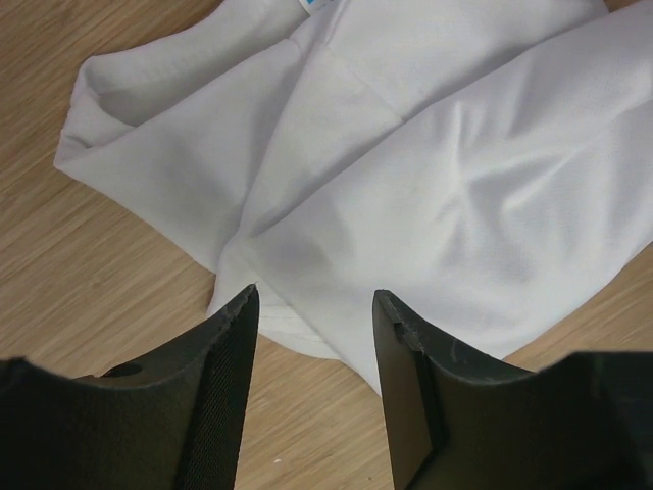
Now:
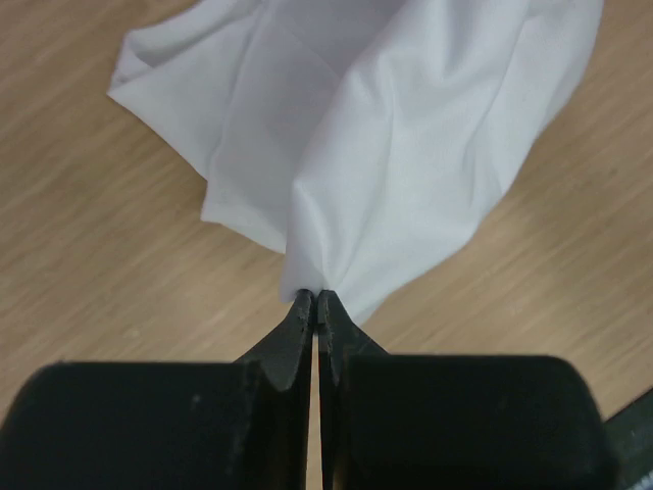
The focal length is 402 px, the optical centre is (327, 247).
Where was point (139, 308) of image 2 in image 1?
hidden
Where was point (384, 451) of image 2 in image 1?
on the gripper
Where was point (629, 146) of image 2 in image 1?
out of view
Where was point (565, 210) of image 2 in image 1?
hidden
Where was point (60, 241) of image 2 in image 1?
out of view
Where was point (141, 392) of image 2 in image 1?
on the gripper
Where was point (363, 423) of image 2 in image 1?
on the gripper
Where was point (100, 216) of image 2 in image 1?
out of view
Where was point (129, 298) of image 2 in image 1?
hidden
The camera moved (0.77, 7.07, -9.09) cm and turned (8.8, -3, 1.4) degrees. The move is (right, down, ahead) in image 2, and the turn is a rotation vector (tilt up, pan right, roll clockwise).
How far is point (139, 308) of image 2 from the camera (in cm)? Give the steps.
In image 1: hidden, so can't triangulate
Depth by eye ≈ 28.3 cm
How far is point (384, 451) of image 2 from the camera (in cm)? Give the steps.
In image 1: it moves with the camera, so can't triangulate
Depth by eye ≈ 3.0 cm
